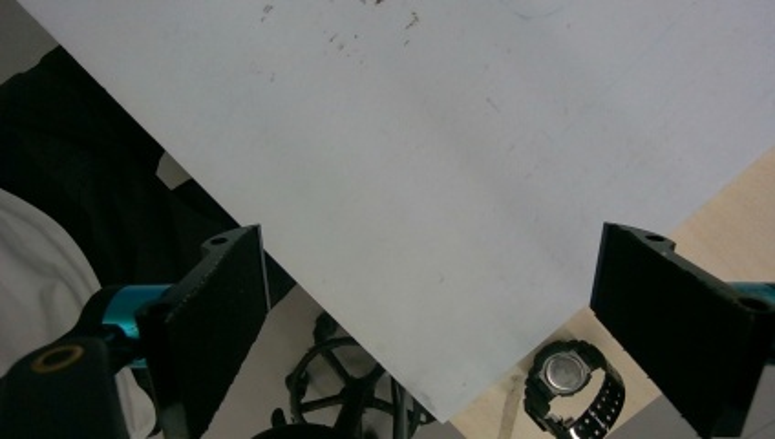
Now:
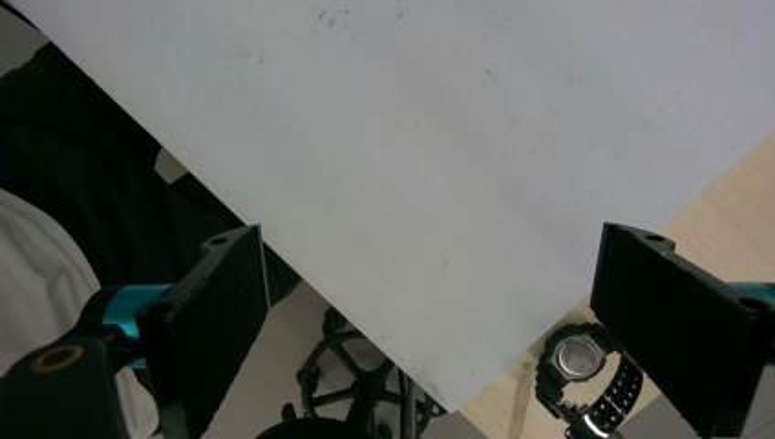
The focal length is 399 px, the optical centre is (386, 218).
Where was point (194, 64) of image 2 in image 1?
[206, 79]
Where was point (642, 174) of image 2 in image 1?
[629, 202]
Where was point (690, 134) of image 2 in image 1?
[674, 166]
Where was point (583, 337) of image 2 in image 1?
[571, 353]
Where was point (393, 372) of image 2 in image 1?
[384, 380]
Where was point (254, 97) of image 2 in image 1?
[264, 114]
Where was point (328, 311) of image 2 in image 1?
[319, 318]
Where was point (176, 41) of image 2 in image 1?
[189, 56]
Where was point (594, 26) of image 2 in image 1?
[589, 62]
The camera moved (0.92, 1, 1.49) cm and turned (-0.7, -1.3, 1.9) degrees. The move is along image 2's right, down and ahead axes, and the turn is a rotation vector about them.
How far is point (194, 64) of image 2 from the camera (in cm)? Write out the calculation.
Same point in image 1: (206, 79)
Lens distortion: small
Corrected for the turn = (206, 79) rotated by (0.7, 1.3, -1.9) degrees = (212, 81)
Shift in x = 212 - 194 = 18 px
Pixels from centre = 212 - 386 = -174 px
Depth = (focal length * move right - pixels from centre * move ahead) / shift = (399 * 0.92 - (-174) * 1.49) / 18 = (367.08 - (-259.26)) / 18 = 626.34 / 18 = 34.8 cm
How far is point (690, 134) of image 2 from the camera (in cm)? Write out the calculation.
Same point in image 1: (674, 166)
Lens distortion: small
Corrected for the turn = (674, 166) rotated by (0.7, 1.3, -1.9) degrees = (687, 150)
Shift in y = 150 - 134 = 16 px
Pixels from centre = 150 - 218 = -68 px
Depth = (focal length * move down - pixels from centre * move ahead) / shift = (399 * 1 - (-68) * 1.49) / 16 = (399 - (-101.32)) / 16 = 500.32 / 16 = 31.3 cm
